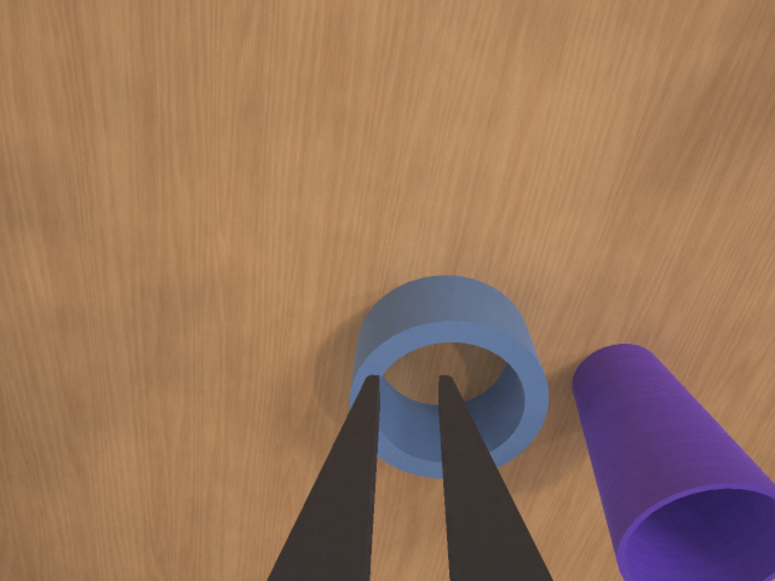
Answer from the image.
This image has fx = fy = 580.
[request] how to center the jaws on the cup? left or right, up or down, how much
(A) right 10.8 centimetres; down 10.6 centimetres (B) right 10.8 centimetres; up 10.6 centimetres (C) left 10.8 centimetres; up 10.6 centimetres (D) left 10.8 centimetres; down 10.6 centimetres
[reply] A
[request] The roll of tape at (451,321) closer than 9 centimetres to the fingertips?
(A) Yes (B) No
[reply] B
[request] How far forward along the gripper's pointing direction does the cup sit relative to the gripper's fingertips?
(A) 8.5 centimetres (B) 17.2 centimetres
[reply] A
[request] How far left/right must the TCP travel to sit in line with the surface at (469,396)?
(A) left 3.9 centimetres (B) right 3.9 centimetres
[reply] B
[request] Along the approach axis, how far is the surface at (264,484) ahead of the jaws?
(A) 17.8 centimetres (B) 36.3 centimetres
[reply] A
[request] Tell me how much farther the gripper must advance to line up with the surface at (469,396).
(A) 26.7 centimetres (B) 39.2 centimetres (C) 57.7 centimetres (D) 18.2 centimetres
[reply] D
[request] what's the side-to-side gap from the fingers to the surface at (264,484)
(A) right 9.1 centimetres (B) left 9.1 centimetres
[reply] B
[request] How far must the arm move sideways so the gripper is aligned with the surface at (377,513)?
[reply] Left 1.7 centimetres.
